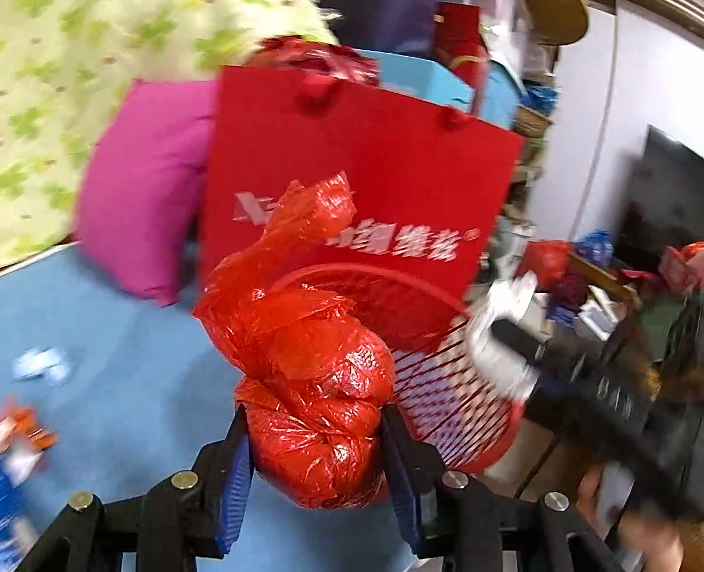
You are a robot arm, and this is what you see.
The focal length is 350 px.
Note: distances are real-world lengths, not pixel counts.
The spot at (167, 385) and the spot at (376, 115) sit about 14.0 inches from each other.
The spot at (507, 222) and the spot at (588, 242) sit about 37.8 inches from each other.
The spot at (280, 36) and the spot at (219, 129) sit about 11.3 inches from each other.
